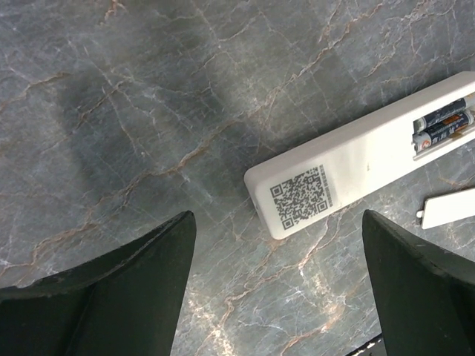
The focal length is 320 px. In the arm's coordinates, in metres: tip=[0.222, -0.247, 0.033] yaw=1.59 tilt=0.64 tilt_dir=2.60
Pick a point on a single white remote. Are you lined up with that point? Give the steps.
Single white remote: pixel (349, 159)
Where the gripper would land, going straight down: (274, 214)
Offset right in the image ≈ 0.038 m
Offset up in the image ≈ 0.023 m
Image right, in the arm's axes = (cos(yaw), sin(yaw)) = (cos(1.59), sin(1.59)) = (-0.019, 1.000)
Image up, in the arm's axes = (-sin(yaw), cos(yaw)) = (-1.000, -0.019)
Move = offset right * image right + offset up * image up = 0.038 * (-0.019, 1.000) + 0.023 * (-1.000, -0.019) = (-0.024, 0.038) m
New position = tip + move = (0.222, -0.247) + (-0.024, 0.038) = (0.198, -0.209) m
Distance to move = sqrt((-0.024)^2 + 0.038^2) = 0.045 m
Lined up (within 0.02 m)? 0.045 >= 0.02, so no
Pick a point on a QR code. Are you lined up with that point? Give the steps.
QR code: pixel (303, 194)
Where the gripper would land, going straight down: (274, 214)
Offset right in the image ≈ 0.014 m
Offset up in the image ≈ 0.008 m
Image right, in the arm's axes = (cos(yaw), sin(yaw)) = (cos(1.59), sin(1.59)) = (-0.019, 1.000)
Image up, in the arm's axes = (-sin(yaw), cos(yaw)) = (-1.000, -0.019)
Move = offset right * image right + offset up * image up = 0.014 * (-0.019, 1.000) + 0.008 * (-1.000, -0.019) = (-0.008, 0.014) m
New position = tip + move = (0.222, -0.247) + (-0.008, 0.014) = (0.214, -0.233) m
Distance to move = sqrt((-0.008)^2 + 0.014^2) = 0.016 m
Lined up (within 0.02 m)? 0.016 < 0.02, so yes
